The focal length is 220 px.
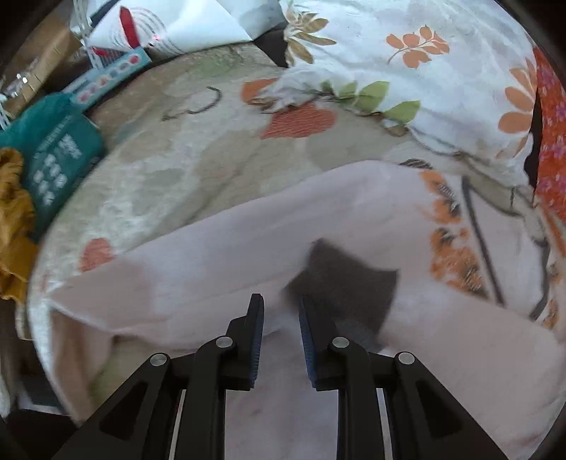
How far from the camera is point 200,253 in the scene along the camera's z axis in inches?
6.83

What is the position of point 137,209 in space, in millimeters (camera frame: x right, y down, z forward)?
(-155, -37, 200)

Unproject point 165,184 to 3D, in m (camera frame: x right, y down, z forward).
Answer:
(-0.127, -0.066, 0.211)

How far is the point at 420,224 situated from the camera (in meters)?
0.155

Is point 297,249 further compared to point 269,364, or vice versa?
point 297,249

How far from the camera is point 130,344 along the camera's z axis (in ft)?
0.440

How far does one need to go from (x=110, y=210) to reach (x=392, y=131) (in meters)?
0.353

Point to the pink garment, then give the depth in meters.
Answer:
(248, 255), 0.170 meters

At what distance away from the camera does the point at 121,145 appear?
26.5 cm

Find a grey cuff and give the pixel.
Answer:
[347,283]

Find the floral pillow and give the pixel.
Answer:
(407, 53)

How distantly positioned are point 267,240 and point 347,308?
0.081 m

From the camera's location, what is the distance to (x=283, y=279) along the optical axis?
6.21 inches

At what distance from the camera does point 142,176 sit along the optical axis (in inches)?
8.75

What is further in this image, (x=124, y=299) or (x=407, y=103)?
(x=407, y=103)

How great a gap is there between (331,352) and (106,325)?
7.31 inches

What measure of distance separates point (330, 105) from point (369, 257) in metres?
0.212

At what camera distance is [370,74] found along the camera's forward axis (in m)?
0.188

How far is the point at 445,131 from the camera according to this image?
0.176 meters

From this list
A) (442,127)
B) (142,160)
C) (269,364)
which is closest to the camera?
(269,364)
